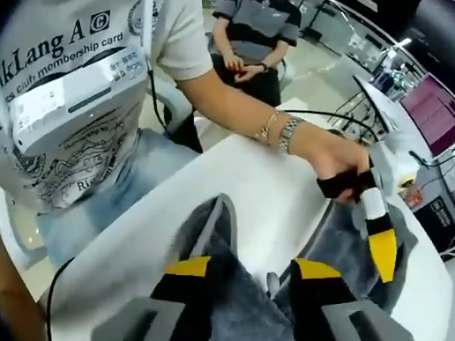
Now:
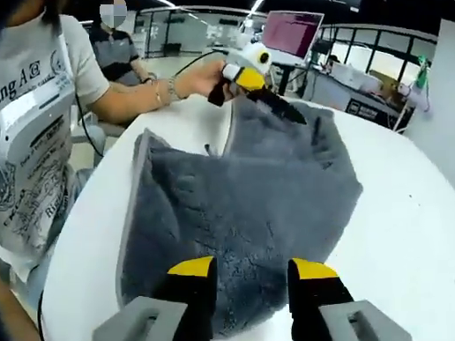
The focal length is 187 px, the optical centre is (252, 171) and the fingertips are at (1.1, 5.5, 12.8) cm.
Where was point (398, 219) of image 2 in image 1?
out of view
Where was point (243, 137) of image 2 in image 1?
[325, 247]
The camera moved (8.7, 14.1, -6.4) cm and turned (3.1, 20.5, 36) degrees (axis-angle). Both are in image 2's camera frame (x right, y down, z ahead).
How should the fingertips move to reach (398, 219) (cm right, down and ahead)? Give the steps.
In image 1: out of view, so can't triangulate
Depth by eye ≈ 24.3 cm
Right of the camera ≈ 25.2 cm
Down from the camera ≈ 8.3 cm
Offset = (right, down, depth) − fingertips = (25.2, 8.3, 24.3) − (1.1, 5.5, 12.8) = (24.1, 2.8, 11.5) cm
Is that point where the fingertips would close? no
